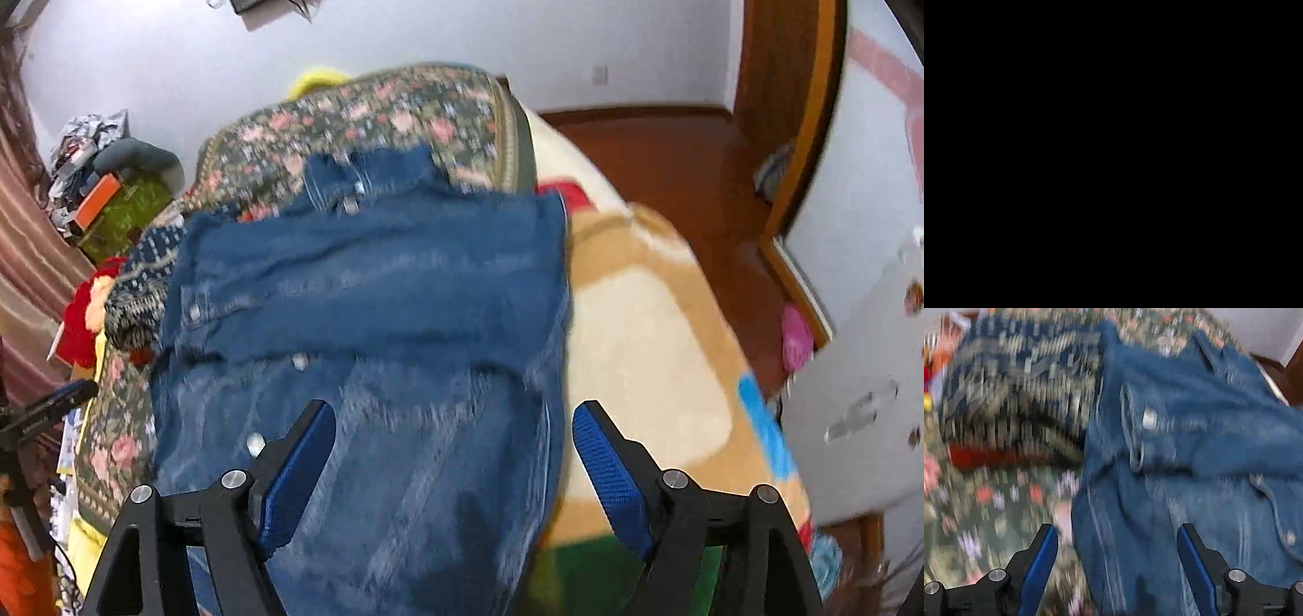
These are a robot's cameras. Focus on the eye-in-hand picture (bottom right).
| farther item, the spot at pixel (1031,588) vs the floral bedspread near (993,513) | The floral bedspread near (993,513) |
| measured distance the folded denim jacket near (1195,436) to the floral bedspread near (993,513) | 24.9 cm |
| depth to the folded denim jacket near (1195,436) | 28.0 cm |
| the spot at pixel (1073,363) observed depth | 27.0 cm |
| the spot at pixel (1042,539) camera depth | 9.5 cm |
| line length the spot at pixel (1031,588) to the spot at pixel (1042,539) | 2.5 cm |
